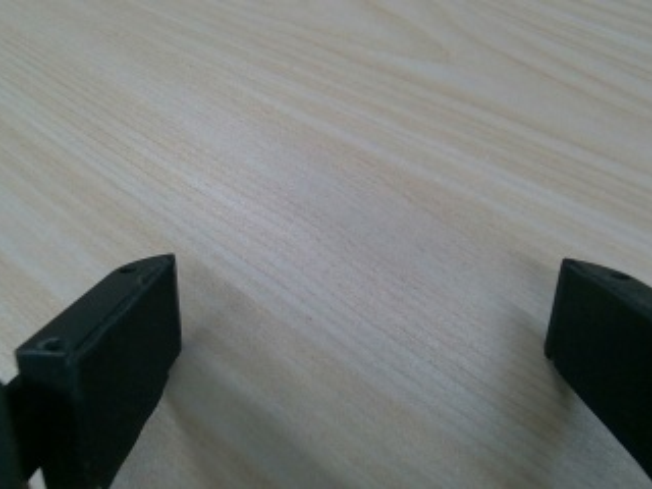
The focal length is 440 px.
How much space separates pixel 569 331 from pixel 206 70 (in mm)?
128

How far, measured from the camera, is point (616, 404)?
0.230ft

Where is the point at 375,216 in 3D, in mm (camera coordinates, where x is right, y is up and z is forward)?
(13, 7, 119)

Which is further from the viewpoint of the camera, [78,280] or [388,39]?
[388,39]

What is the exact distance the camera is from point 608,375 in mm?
72

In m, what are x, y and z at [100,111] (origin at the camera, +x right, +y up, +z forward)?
(-0.070, 0.041, 0.136)

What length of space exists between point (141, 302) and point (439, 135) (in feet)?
0.32

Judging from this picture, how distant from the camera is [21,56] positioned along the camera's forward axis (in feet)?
0.48

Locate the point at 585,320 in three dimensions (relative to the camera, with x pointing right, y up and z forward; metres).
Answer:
(0.045, -0.013, 0.077)

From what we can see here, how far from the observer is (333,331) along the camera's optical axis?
0.10m

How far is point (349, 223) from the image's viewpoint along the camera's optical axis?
0.386 feet

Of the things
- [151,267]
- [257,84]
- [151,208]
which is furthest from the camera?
[257,84]

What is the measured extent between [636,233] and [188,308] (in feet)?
0.38

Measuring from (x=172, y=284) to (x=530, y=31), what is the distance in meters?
0.15

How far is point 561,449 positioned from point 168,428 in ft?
0.27

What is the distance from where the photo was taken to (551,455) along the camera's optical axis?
0.302 feet

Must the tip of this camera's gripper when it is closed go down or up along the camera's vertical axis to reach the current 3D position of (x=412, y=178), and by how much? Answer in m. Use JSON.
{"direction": "up", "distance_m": 0.025}

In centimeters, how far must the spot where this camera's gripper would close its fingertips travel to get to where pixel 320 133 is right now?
4.5

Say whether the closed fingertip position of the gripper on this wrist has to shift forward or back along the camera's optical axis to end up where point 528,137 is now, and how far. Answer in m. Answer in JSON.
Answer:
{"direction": "forward", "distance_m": 0.020}

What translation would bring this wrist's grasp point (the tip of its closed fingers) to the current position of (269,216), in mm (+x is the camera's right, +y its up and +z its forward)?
(-22, 14, 6)

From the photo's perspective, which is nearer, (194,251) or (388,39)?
(194,251)

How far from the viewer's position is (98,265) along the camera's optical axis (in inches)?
4.36

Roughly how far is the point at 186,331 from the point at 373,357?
0.04 meters

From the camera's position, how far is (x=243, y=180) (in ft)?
0.41

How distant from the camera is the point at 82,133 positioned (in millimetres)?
131

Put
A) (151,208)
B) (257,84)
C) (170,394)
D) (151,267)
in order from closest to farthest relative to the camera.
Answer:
(151,267) < (170,394) < (151,208) < (257,84)
